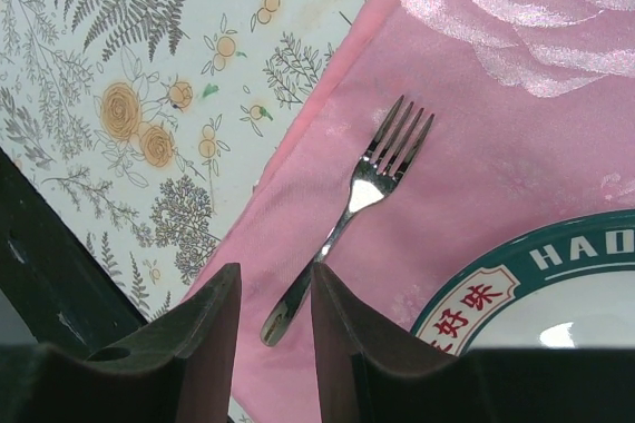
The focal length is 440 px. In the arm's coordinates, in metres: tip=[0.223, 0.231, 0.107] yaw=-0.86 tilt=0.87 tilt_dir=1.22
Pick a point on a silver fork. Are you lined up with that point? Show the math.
Silver fork: at (373, 180)
Where the gripper would land if lowered vertically: (361, 232)
Gap right in the picture ≈ 0.005 m
Gap up in the picture ≈ 0.027 m
Picture right, in the arm's axes = (cos(yaw), sin(yaw)) = (cos(-0.86), sin(-0.86)) = (0.652, -0.758)
Picture up, in the arm's axes = (-sin(yaw), cos(yaw)) = (0.758, 0.652)
Move = gap right × picture right + gap up × picture up = 0.005 × (0.652, -0.758) + 0.027 × (0.758, 0.652) = (0.024, 0.014) m
Target = tip + move = (0.223, 0.231) + (0.024, 0.014) = (0.247, 0.245) m
Length of the move = √(0.024² + 0.014²) = 0.028 m
Lined up (within 0.02 m)? 0.028 ≥ 0.02, so no
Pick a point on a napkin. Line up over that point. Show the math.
Napkin: at (507, 39)
Where the gripper would land if lowered vertically: (361, 232)
Gap right in the picture ≈ 0.062 m
Gap up in the picture ≈ 0.087 m
Picture right, in the arm's axes = (cos(yaw), sin(yaw)) = (cos(-0.86), sin(-0.86)) = (0.652, -0.758)
Picture up, in the arm's axes = (-sin(yaw), cos(yaw)) = (0.758, 0.652)
Move = gap right × picture right + gap up × picture up = 0.062 × (0.652, -0.758) + 0.087 × (0.758, 0.652) = (0.106, 0.010) m
Target = tip + move = (0.223, 0.231) + (0.106, 0.010) = (0.329, 0.241) m
Length of the move = √(0.106² + 0.010²) = 0.106 m
Already lined up (within 0.02 m)? 0.106 ≥ 0.02, so no
